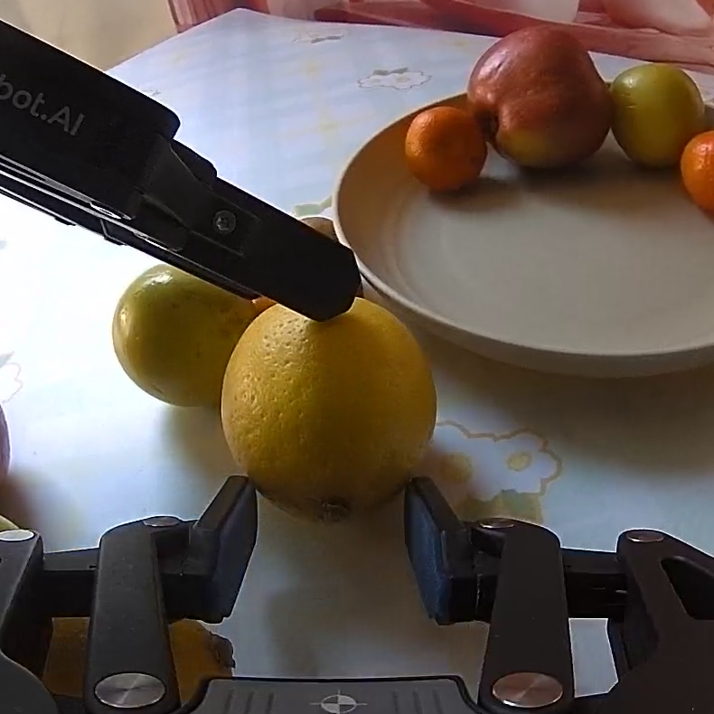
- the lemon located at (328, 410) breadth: 4.6 cm
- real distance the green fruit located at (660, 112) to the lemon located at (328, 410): 21.6 cm
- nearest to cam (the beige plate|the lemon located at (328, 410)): The lemon
